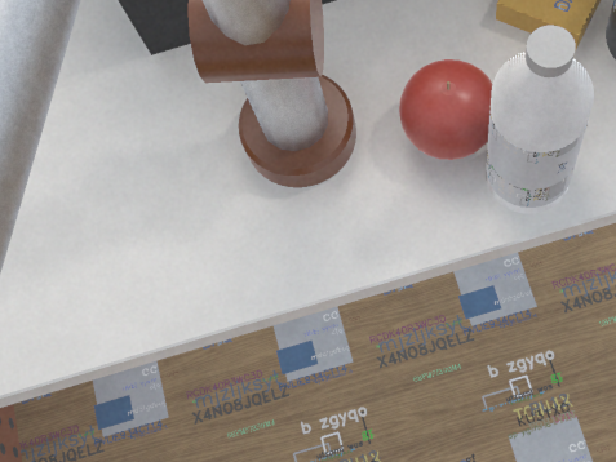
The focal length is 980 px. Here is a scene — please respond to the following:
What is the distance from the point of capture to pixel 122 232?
0.834 m

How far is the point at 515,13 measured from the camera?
2.694 ft

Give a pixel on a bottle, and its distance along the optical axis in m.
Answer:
[537, 123], 0.638 m

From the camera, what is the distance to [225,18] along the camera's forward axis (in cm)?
60.8

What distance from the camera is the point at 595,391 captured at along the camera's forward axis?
138.5 cm

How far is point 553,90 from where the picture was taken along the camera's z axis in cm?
61.9

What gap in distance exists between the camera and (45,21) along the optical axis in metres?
0.333

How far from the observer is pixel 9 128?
32.3 centimetres

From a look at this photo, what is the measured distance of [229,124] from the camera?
85.3 centimetres
